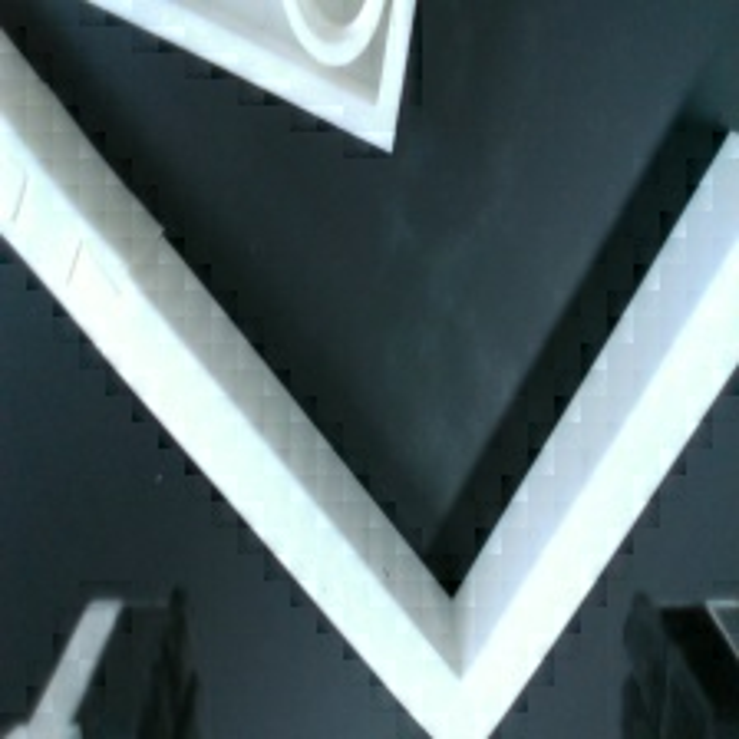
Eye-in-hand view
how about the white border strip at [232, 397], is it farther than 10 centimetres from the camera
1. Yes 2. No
1. Yes
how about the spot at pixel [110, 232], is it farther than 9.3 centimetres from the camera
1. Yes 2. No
1. Yes
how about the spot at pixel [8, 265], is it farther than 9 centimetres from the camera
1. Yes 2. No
1. Yes
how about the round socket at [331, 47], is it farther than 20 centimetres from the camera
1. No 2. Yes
1. No
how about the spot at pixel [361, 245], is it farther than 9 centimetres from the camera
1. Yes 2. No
1. Yes
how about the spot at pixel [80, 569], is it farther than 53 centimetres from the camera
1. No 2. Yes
1. No
